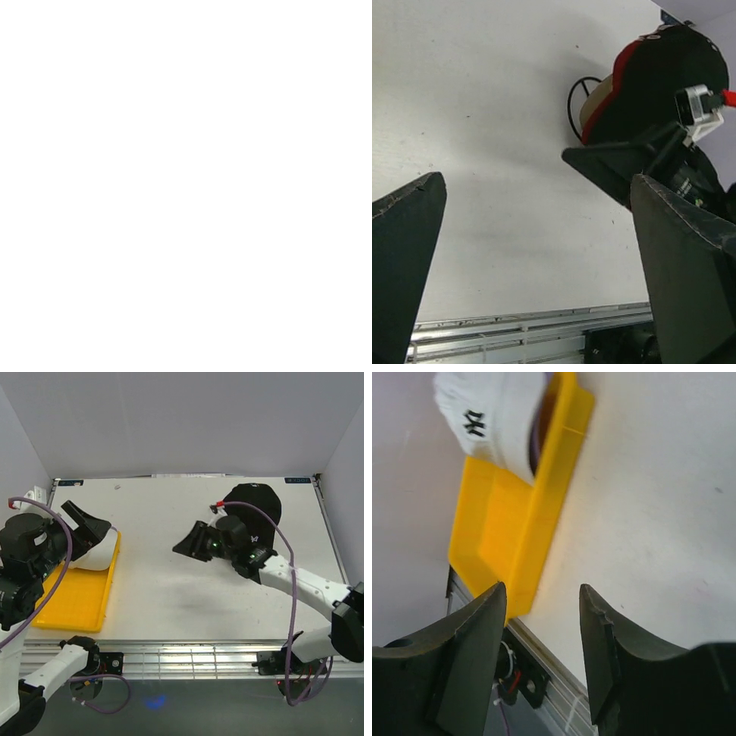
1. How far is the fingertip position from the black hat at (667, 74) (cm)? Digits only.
43.9
